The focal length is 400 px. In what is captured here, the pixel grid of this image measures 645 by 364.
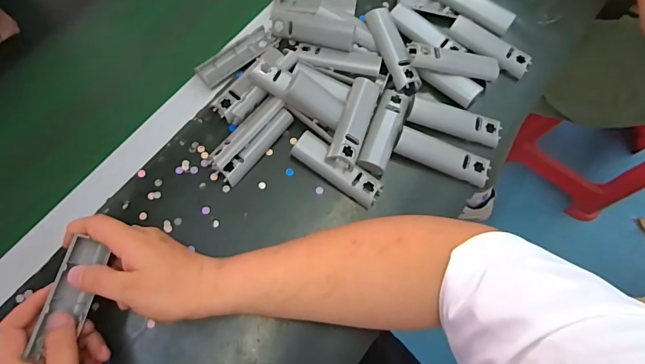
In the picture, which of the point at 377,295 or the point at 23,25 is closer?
the point at 377,295

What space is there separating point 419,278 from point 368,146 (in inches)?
6.21

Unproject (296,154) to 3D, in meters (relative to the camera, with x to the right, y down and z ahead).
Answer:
(-0.030, -0.031, 0.438)

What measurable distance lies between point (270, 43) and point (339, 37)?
89 mm

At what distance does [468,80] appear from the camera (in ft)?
1.60

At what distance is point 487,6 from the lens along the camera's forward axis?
515mm

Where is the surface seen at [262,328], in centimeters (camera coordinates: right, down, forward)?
(-5.9, 14.1, 38.6)

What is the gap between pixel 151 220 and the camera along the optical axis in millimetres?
411

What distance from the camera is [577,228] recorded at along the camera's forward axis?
1.32 m

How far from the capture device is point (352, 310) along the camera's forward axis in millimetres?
350

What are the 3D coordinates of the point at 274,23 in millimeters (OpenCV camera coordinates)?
(-60, -195, 483)

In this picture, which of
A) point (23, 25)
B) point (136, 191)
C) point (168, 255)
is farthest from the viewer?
point (23, 25)

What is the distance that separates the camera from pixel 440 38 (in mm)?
507

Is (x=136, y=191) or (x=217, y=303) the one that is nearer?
(x=217, y=303)

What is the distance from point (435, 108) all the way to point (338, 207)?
15.8 cm

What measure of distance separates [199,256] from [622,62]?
828mm

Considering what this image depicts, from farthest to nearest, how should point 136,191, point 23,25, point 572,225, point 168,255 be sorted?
1. point 572,225
2. point 23,25
3. point 136,191
4. point 168,255

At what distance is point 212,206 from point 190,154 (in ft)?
0.22

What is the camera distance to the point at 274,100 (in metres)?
0.44

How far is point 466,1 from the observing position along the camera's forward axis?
1.710 feet

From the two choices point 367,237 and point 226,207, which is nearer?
point 367,237

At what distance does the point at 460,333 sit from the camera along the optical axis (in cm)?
31.4

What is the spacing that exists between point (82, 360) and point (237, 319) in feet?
0.46
